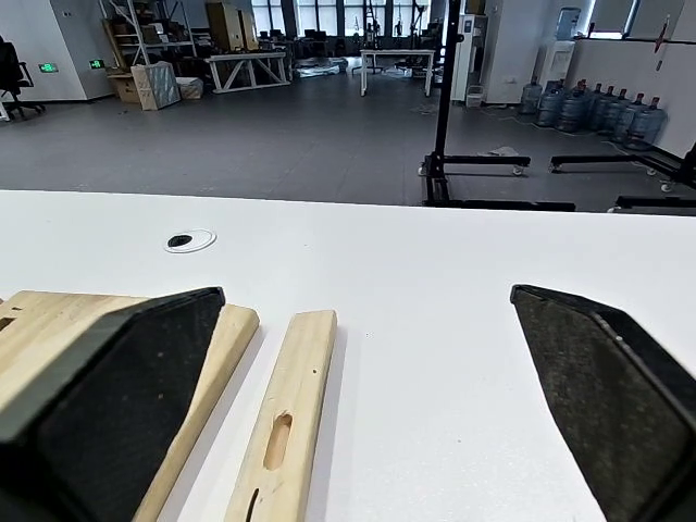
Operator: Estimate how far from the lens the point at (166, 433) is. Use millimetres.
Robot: approx. 70 mm
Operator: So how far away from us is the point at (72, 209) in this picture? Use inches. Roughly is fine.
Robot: approx. 19 in
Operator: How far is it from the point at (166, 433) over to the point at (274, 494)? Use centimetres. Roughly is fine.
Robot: approx. 12 cm
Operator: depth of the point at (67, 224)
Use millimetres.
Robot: approx. 450 mm
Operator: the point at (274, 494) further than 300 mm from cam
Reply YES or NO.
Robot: NO
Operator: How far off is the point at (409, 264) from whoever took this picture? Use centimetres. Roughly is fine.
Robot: approx. 37 cm
